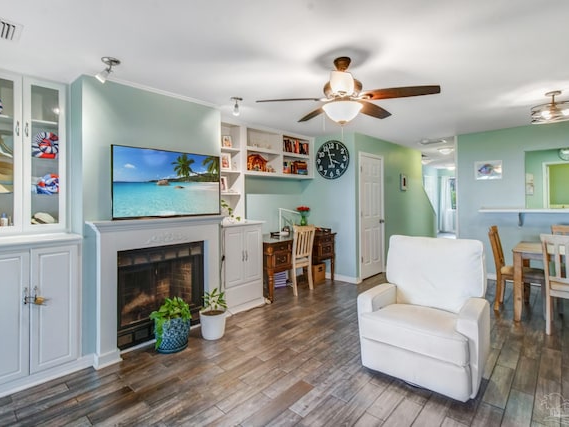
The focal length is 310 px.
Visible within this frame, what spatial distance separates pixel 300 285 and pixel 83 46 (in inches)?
149

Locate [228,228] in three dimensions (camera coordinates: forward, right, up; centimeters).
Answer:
(352, -63, -17)

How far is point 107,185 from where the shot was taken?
2633 mm

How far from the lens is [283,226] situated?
507 cm

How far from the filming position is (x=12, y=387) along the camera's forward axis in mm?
2133

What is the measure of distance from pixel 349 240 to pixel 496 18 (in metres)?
3.44

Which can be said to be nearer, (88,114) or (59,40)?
(59,40)

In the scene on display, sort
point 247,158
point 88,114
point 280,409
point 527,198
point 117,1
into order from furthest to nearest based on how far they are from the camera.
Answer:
point 527,198
point 247,158
point 88,114
point 280,409
point 117,1

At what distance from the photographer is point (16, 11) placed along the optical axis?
1701 millimetres

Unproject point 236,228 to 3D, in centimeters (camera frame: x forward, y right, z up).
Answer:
(362, -56, -17)

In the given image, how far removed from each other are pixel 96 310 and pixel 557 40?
3.90 meters

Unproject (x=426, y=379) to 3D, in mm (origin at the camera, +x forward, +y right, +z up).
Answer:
(2045, 909, -1067)

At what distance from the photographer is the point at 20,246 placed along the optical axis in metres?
2.16

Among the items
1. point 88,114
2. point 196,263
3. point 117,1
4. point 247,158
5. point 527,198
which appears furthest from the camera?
point 527,198

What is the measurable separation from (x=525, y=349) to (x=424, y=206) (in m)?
4.89

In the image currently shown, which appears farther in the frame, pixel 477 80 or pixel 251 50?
pixel 477 80

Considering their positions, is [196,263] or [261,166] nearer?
[196,263]

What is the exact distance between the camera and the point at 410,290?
262cm

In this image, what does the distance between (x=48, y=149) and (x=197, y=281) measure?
5.77 feet

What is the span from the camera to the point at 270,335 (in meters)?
2.99

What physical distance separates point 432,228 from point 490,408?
6.24 metres

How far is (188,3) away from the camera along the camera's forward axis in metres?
1.67

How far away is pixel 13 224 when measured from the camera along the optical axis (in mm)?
2391
